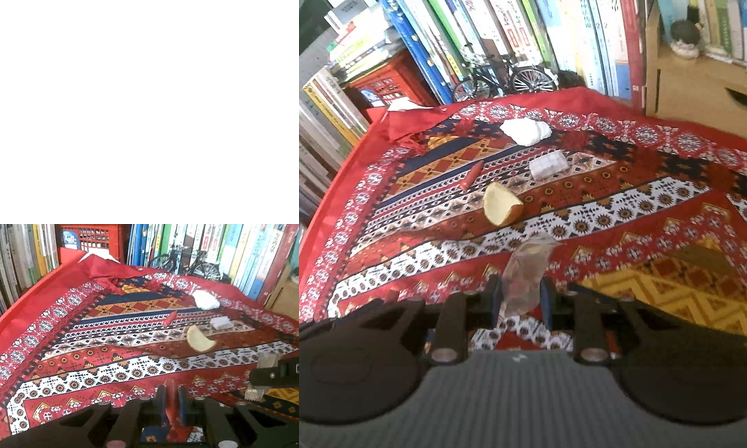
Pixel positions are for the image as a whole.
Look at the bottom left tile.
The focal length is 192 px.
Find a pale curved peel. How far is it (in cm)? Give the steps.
Location: (200, 341)
Edges: (187, 330), (210, 350)
Apparent span = √((210 − 187)² + (350 − 330)²) = 30 px
Real span ≈ 5.0 cm
Depth = focal length × real span / apparent span = 192 × 5.0 / 30 = 32.0 cm
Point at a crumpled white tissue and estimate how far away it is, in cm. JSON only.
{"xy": [204, 299], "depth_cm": 37.0}
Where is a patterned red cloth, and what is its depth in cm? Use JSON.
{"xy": [77, 366], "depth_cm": 26.3}
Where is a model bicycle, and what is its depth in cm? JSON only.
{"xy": [187, 262], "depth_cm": 41.7}
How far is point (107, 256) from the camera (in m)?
0.413
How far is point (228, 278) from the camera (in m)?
0.441
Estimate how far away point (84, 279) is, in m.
0.362
